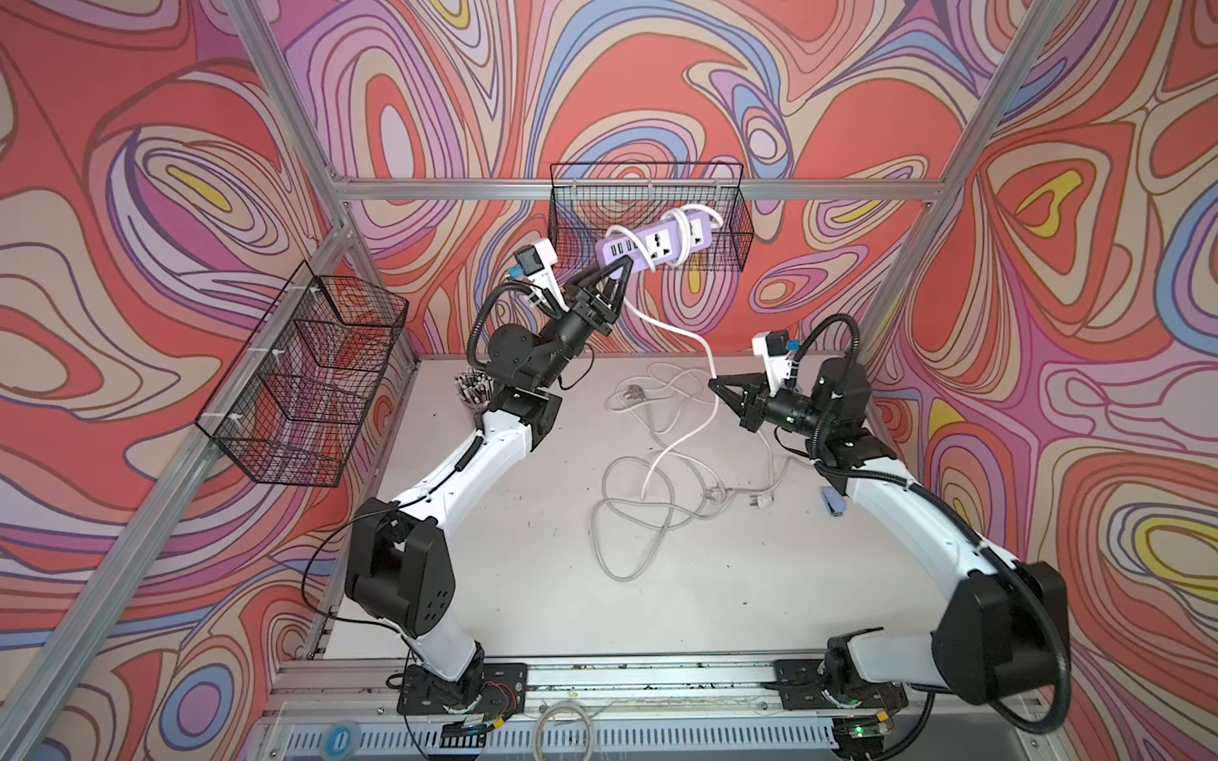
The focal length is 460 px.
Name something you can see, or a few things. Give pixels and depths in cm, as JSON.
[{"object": "black power strip", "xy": [665, 468], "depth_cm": 101.2}]
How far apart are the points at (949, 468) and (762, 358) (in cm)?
55.3
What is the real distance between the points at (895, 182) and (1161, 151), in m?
0.39
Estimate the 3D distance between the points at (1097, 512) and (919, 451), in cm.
37.1
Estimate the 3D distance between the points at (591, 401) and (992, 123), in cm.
91.1
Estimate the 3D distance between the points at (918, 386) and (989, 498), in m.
0.28
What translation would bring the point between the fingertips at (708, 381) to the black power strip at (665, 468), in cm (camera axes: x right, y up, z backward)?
-4.2, -18.0, -25.3
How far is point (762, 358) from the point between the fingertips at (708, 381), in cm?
10.9
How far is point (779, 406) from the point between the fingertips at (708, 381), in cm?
12.3
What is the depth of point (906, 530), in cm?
51.4
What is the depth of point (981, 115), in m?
0.81
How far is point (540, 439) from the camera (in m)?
0.63
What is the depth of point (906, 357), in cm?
105.9
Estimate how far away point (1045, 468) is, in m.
0.71
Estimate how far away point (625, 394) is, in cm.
113.1
